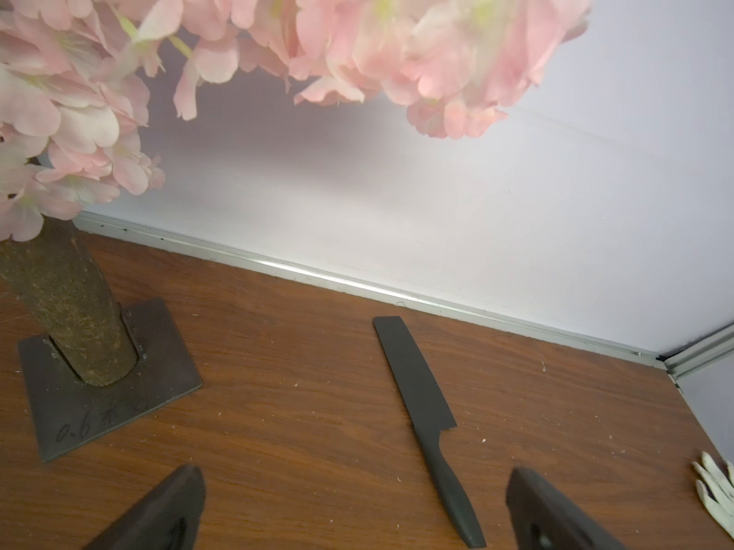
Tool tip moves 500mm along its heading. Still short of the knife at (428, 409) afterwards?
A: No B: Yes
A

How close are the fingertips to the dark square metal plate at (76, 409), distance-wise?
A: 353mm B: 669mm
A

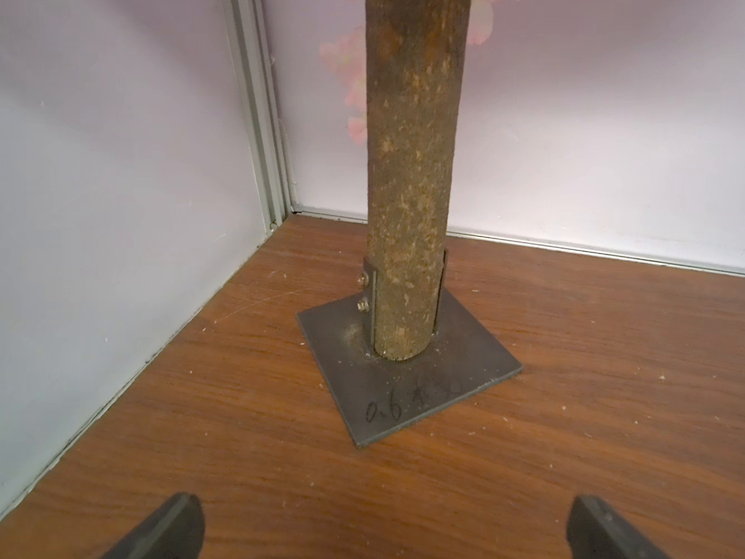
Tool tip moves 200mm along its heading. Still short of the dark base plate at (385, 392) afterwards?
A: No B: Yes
A

